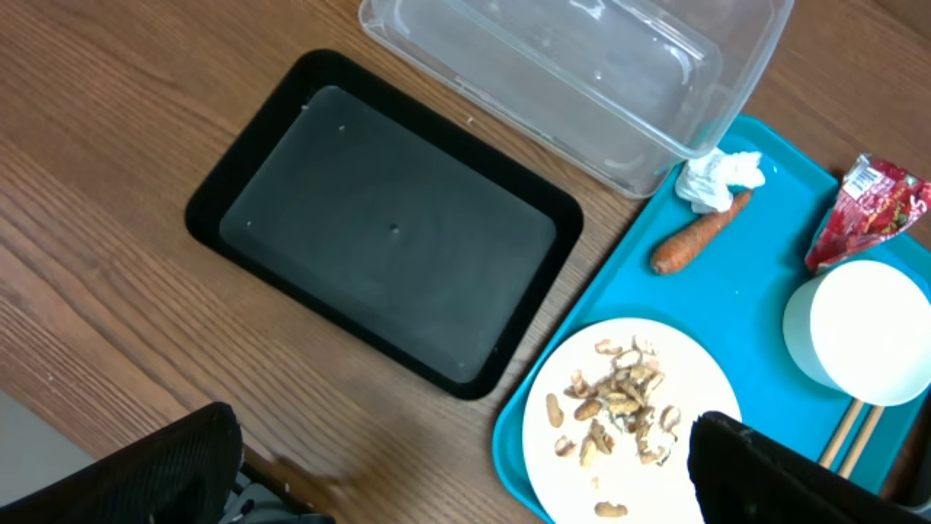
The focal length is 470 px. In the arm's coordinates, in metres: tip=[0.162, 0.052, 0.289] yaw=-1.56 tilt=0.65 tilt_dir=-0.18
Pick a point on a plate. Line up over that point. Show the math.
Plate: at (650, 488)
Spot straight below the gripper: (411, 369)
Gap right in the picture ≈ 0.196 m
Gap up in the picture ≈ -0.093 m
Picture right, in the arm's axes = (cos(yaw), sin(yaw)) = (cos(-1.56), sin(-1.56)) = (0.011, -1.000)
Picture up, in the arm's axes = (-sin(yaw), cos(yaw)) = (1.000, 0.011)
Move = gap right * picture right + gap up * picture up = 0.196 * (0.011, -1.000) + (-0.093) * (1.000, 0.011) = (-0.091, -0.197) m
Target = tip + move = (0.162, 0.052) + (-0.091, -0.197) = (0.071, -0.145) m
Distance to move = sqrt((-0.091)^2 + (-0.197)^2) = 0.217 m
Lined up before moving (within 0.02 m)? 0.217 >= 0.02, so no
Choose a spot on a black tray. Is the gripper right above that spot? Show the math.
Black tray: at (357, 201)
Spot straight below the gripper: (411, 369)
Gap right in the picture ≈ -0.051 m
Gap up in the picture ≈ 0.139 m
Picture right, in the arm's axes = (cos(yaw), sin(yaw)) = (cos(-1.56), sin(-1.56)) = (0.011, -1.000)
Picture up, in the arm's axes = (-sin(yaw), cos(yaw)) = (1.000, 0.011)
Move = gap right * picture right + gap up * picture up = -0.051 * (0.011, -1.000) + 0.139 * (1.000, 0.011) = (0.138, 0.053) m
Target = tip + move = (0.162, 0.052) + (0.138, 0.053) = (0.300, 0.105) m
Distance to move = sqrt(0.138^2 + 0.053^2) = 0.148 m
Lined up (within 0.02 m)? 0.148 >= 0.02, so no
